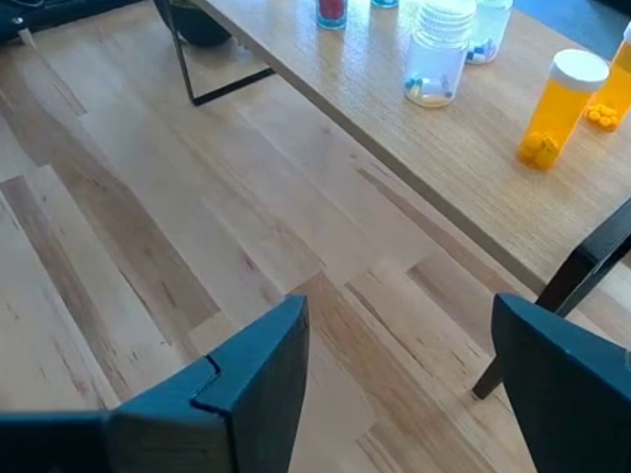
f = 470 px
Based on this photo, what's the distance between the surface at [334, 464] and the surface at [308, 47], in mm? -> About 278 mm.
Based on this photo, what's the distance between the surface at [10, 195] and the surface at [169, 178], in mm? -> About 132 mm.
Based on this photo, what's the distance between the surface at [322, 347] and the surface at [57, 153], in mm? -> About 316 mm.
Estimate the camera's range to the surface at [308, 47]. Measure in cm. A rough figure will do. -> Roughly 32 cm from the viewpoint.
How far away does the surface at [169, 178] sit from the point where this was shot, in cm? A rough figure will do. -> Looks like 45 cm.
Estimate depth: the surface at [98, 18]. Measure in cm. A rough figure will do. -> Looks like 60 cm.
